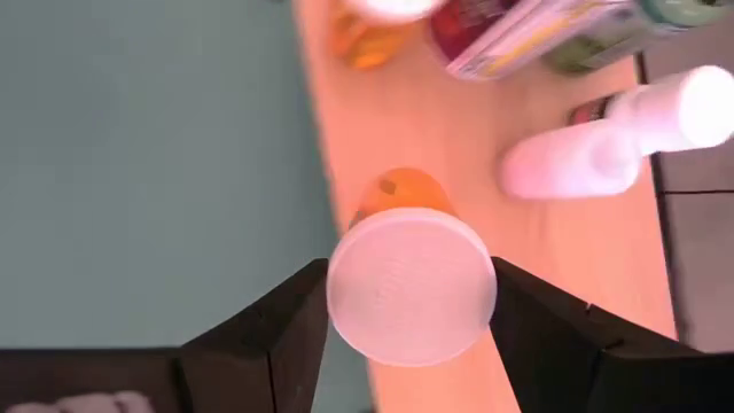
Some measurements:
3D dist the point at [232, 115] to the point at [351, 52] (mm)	172
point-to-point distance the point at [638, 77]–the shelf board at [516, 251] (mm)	129
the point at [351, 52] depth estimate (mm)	172
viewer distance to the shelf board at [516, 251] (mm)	201
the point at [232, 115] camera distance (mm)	307
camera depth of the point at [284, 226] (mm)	318
